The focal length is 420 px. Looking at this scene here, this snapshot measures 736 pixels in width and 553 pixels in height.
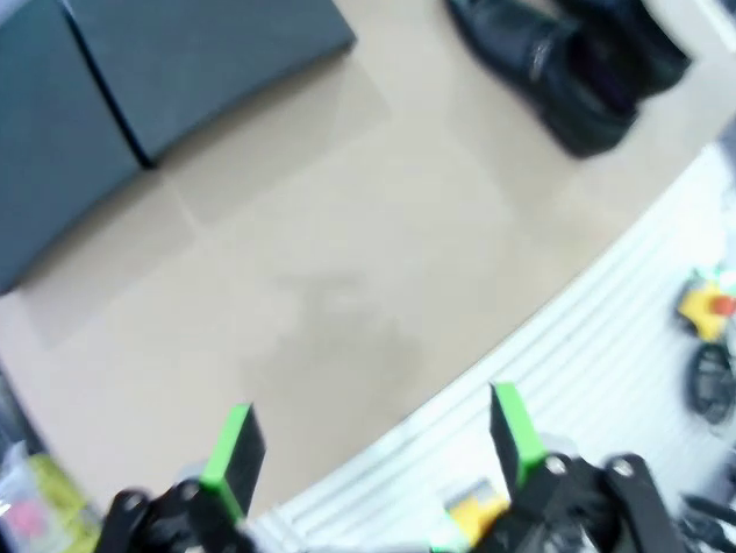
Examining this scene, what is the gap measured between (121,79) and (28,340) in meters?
0.29

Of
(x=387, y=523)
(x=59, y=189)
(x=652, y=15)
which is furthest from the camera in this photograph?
(x=387, y=523)

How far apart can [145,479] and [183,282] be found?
21.2cm

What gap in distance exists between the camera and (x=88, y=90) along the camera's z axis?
0.29 meters

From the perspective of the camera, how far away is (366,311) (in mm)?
392

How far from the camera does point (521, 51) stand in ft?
1.19

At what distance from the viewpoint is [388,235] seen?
15.59 inches

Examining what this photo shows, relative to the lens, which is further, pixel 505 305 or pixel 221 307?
pixel 505 305

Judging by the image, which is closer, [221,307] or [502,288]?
[221,307]

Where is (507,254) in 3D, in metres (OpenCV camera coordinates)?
(0.140, -0.022, 0.408)

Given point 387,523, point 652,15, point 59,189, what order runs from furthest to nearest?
point 387,523 → point 652,15 → point 59,189

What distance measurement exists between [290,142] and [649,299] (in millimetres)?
583

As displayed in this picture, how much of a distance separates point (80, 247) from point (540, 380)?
1.954ft

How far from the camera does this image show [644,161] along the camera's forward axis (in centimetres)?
43.4

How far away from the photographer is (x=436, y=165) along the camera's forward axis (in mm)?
403

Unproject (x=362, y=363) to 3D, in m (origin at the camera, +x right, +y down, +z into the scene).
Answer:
(-0.005, 0.082, 0.390)

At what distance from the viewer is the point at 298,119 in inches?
15.37

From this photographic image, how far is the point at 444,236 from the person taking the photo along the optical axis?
0.40 meters

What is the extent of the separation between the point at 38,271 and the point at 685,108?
0.85m

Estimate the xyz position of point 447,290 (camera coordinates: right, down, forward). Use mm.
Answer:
(76, 13, 401)

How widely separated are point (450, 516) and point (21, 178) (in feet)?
2.05

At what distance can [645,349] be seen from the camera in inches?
22.54

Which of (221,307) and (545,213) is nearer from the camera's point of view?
(221,307)
